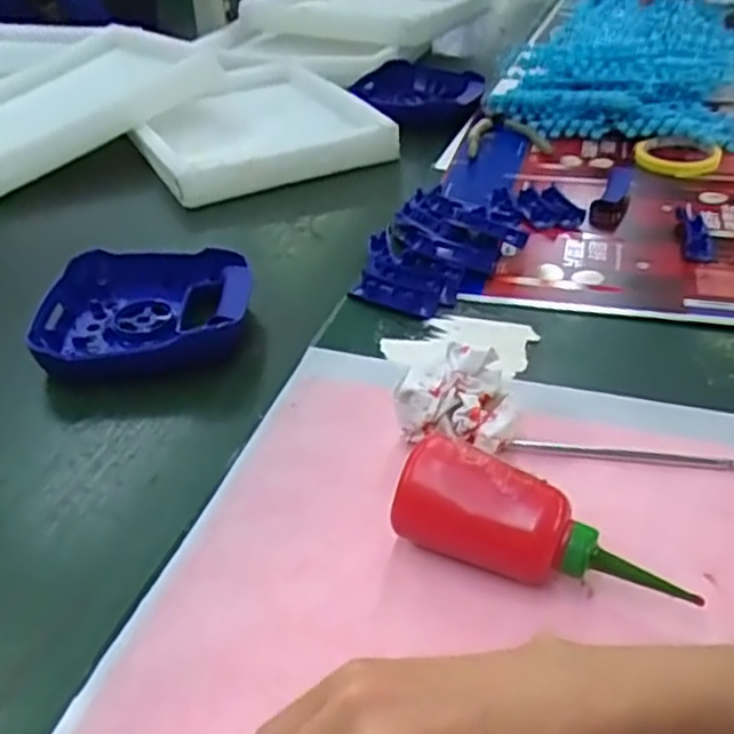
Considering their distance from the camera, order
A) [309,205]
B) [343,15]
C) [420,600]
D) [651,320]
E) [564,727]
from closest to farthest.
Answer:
[564,727], [420,600], [651,320], [309,205], [343,15]

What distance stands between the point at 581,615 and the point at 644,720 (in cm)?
12.0

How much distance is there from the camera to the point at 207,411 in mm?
652

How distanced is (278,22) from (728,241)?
86.6 cm

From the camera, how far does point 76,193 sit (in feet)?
3.113

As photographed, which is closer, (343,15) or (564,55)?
(564,55)

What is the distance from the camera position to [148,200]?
95.6cm

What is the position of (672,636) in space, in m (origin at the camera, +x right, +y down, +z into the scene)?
(0.166, 0.146, 0.413)

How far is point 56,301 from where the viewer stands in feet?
2.322

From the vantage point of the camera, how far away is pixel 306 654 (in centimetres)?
41.8

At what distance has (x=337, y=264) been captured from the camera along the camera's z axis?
31.08 inches

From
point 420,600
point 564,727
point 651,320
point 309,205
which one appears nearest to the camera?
point 564,727

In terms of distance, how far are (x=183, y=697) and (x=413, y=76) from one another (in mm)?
994

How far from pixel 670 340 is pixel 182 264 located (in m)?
0.448

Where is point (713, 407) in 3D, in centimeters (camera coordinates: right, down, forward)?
(25.6, 3.0, 56.3)

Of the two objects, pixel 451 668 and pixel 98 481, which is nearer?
pixel 451 668

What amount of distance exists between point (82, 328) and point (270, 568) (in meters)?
0.343

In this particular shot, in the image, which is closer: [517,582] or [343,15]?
[517,582]

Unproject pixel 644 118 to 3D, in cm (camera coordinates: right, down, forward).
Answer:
(34.0, -30.5, 93.6)

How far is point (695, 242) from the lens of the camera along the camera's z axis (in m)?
0.745

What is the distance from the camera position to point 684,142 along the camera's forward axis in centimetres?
93.7

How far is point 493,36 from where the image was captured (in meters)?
1.473

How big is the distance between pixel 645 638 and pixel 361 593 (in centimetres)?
15.9
